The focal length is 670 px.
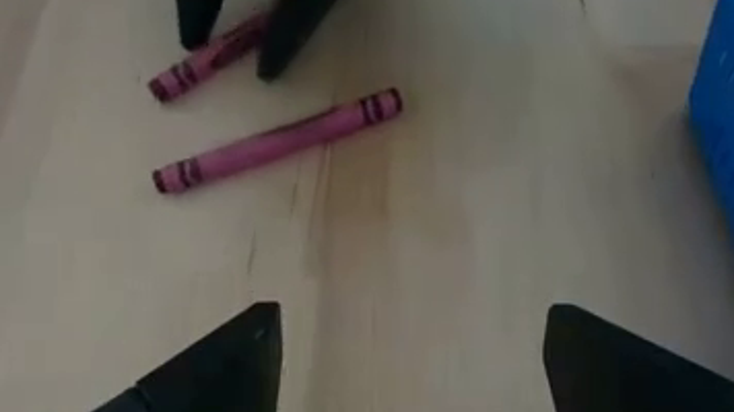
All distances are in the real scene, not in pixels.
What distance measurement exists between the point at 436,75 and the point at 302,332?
0.100 meters

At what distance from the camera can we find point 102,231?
202 mm

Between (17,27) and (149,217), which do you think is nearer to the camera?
(149,217)

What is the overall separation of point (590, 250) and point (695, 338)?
3.7cm

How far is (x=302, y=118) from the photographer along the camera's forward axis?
22.1cm

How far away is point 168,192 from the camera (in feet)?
0.679

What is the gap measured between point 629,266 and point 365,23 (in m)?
0.122

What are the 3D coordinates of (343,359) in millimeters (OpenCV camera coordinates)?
(-7, 42, 183)

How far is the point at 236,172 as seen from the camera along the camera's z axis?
0.211 metres

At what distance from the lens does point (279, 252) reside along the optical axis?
199mm

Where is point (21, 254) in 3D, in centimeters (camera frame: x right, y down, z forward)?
(-10.4, 1.5, 19.9)

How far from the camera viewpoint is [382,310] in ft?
0.623

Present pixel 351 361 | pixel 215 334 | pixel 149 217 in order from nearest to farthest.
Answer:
pixel 215 334 < pixel 351 361 < pixel 149 217

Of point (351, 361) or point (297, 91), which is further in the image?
point (297, 91)

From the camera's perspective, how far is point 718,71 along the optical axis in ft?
0.619

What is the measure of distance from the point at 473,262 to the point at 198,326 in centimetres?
8.1

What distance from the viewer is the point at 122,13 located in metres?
0.243

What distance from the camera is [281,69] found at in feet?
0.735

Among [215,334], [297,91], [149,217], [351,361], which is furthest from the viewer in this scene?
[297,91]

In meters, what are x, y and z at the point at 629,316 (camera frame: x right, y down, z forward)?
(0.074, 0.031, 0.188)

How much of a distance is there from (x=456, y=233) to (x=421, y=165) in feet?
0.084

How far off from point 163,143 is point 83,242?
0.041 meters

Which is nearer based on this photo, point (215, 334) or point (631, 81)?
point (215, 334)
